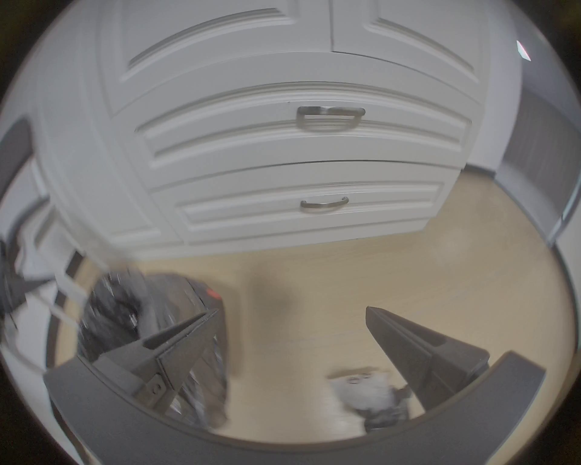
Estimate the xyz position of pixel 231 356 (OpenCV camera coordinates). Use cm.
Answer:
(-13.2, 28.0, 28.5)

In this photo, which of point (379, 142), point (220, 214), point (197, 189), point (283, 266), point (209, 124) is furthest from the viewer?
point (283, 266)

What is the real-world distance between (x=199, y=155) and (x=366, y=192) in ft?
1.155

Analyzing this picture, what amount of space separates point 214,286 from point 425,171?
0.624 m

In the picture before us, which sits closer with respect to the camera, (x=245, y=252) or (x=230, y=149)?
(x=230, y=149)

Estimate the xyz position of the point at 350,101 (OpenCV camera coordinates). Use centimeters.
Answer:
(9.5, -20.6, 19.3)

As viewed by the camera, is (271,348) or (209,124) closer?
(209,124)

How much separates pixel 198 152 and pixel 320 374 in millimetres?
488

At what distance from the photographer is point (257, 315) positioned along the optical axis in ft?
1.142

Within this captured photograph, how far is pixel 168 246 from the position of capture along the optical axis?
428 mm

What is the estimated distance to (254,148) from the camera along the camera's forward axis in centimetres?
24.7

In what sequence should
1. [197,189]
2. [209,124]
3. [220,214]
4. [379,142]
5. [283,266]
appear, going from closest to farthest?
[209,124]
[379,142]
[197,189]
[220,214]
[283,266]

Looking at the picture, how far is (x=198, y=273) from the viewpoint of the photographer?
434 mm

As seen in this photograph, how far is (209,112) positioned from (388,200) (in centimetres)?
42.4

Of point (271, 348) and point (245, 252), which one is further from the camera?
point (245, 252)

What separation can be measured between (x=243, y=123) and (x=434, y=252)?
634mm

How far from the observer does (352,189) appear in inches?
12.83

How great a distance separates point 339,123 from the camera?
221 millimetres

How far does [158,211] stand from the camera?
0.319 meters

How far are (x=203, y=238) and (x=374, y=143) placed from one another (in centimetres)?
46.5

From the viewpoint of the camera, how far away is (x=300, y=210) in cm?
36.4

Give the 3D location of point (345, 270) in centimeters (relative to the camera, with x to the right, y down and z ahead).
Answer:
(15.0, 10.4, 40.9)

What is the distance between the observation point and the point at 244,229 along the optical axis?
0.389 metres
